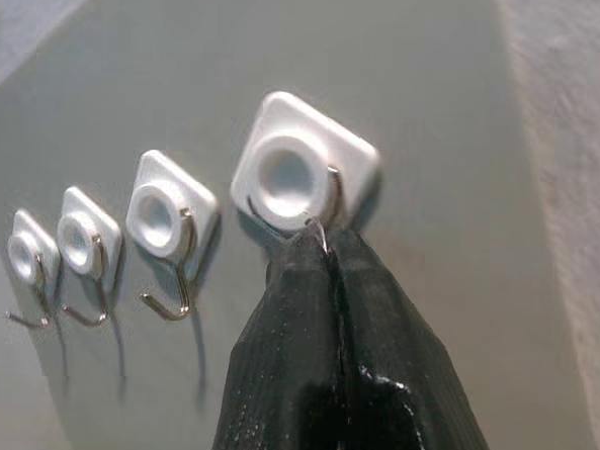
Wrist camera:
Is the camera closer to the spot at pixel x=579, y=166 than to the spot at pixel x=87, y=185? Answer yes or no.
Yes.
What distance is the spot at pixel x=184, y=204 from the camera at (centimetres)?
14.6
depth of the spot at pixel x=467, y=115
In centimetres, please.
9.3
How far apart, point to point, are the spot at pixel x=87, y=185 and the spot at pixel x=345, y=124 (centimetres)?
12.9
In terms of depth, which comes first from the camera: the spot at pixel x=345, y=124 or the spot at pixel x=287, y=287?
spot at pixel x=287, y=287
